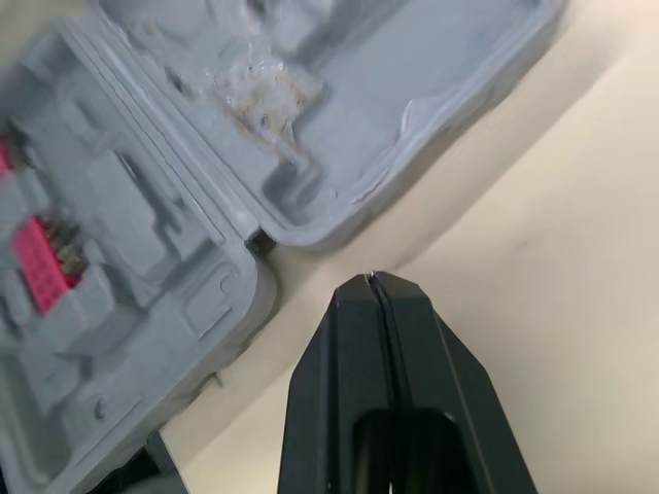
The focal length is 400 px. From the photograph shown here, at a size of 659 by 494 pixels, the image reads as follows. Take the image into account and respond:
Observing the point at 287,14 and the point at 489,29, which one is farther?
the point at 287,14

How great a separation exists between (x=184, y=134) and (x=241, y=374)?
9.4 cm

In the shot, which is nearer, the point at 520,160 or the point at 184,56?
the point at 520,160

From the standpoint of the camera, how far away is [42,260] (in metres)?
0.17

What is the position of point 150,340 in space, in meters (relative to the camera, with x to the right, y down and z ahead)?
(-0.065, 0.033, 0.143)

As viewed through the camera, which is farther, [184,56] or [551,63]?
[184,56]

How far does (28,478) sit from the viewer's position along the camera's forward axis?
0.447ft

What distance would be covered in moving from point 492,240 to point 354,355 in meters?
0.07

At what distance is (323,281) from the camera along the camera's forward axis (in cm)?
12.9

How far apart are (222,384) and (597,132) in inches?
5.34

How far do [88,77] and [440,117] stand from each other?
0.590ft

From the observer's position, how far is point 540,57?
4.77 inches

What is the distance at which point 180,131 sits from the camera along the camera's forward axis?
15.9 cm

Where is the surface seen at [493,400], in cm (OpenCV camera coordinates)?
(2.5, 2.4, 6.3)

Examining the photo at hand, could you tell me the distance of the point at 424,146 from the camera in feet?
0.39

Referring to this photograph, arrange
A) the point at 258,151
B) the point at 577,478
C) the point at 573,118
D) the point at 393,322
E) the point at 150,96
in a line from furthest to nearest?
the point at 150,96
the point at 258,151
the point at 573,118
the point at 577,478
the point at 393,322

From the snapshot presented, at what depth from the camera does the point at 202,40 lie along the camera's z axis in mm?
178

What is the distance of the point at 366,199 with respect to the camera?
0.12 m

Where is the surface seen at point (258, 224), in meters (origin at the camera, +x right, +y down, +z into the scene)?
(-0.024, -0.007, 0.131)

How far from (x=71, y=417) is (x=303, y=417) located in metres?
0.13

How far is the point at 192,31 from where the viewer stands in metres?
0.18

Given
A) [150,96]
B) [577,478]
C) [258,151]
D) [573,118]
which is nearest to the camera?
[577,478]

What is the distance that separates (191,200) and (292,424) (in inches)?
4.06
